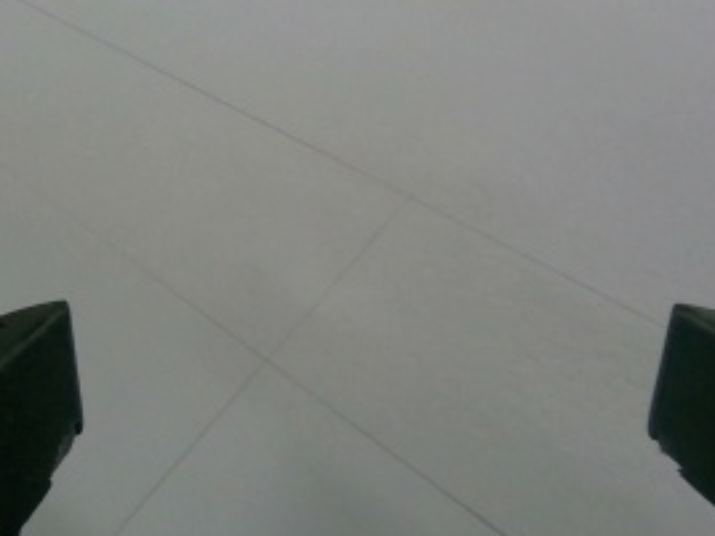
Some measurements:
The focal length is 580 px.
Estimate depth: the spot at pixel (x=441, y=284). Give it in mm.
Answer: 226
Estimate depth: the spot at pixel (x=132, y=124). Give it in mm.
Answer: 284
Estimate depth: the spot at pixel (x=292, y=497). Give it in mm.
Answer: 186
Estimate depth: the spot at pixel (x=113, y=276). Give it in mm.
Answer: 236
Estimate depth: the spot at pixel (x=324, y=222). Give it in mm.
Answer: 244
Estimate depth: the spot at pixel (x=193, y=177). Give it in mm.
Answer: 262
